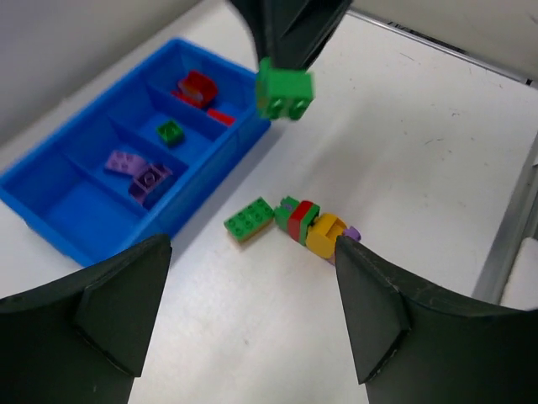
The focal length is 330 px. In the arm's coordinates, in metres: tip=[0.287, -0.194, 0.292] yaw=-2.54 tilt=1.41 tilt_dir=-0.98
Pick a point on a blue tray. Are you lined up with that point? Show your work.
Blue tray: at (79, 205)
Going straight down, the gripper lands at: (255, 338)
Offset right in the picture ≈ -0.257 m
Offset up in the picture ≈ 0.175 m
Picture right, in the arm's axes = (cos(yaw), sin(yaw)) = (cos(-2.54), sin(-2.54)) = (-0.824, -0.566)
Picture up, in the arm's axes = (-sin(yaw), cos(yaw)) = (0.566, -0.824)
Move = offset right * picture right + offset up * picture up = -0.257 * (-0.824, -0.566) + 0.175 * (0.566, -0.824) = (0.311, 0.001) m
Target = tip + move = (0.287, -0.194) + (0.311, 0.001) = (0.598, -0.193) m
Distance to move = sqrt(0.311^2 + 0.001^2) = 0.311 m
Lined up (within 0.02 m)? 0.311 >= 0.02, so no
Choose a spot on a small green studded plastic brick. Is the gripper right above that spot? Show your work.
Small green studded plastic brick: at (250, 219)
Going straight down, the gripper lands at: (255, 338)
Offset right in the picture ≈ -0.008 m
Offset up in the picture ≈ 0.142 m
Picture right, in the arm's axes = (cos(yaw), sin(yaw)) = (cos(-2.54), sin(-2.54)) = (-0.824, -0.566)
Picture up, in the arm's axes = (-sin(yaw), cos(yaw)) = (0.566, -0.824)
Move = offset right * picture right + offset up * picture up = -0.008 * (-0.824, -0.566) + 0.142 * (0.566, -0.824) = (0.087, -0.112) m
Target = tip + move = (0.287, -0.194) + (0.087, -0.112) = (0.374, -0.306) m
Distance to move = sqrt(0.087^2 + (-0.112)^2) = 0.142 m
Lined up (within 0.02 m)? 0.142 >= 0.02, so no
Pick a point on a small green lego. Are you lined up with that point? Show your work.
Small green lego: at (171, 132)
Going straight down, the gripper lands at: (255, 338)
Offset right in the picture ≈ -0.136 m
Offset up in the picture ≈ 0.296 m
Picture right, in the arm's axes = (cos(yaw), sin(yaw)) = (cos(-2.54), sin(-2.54)) = (-0.824, -0.566)
Picture up, in the arm's axes = (-sin(yaw), cos(yaw)) = (0.566, -0.824)
Move = offset right * picture right + offset up * picture up = -0.136 * (-0.824, -0.566) + 0.296 * (0.566, -0.824) = (0.280, -0.167) m
Target = tip + move = (0.287, -0.194) + (0.280, -0.167) = (0.567, -0.361) m
Distance to move = sqrt(0.280^2 + (-0.167)^2) = 0.326 m
Lined up (within 0.02 m)? 0.326 >= 0.02, so no
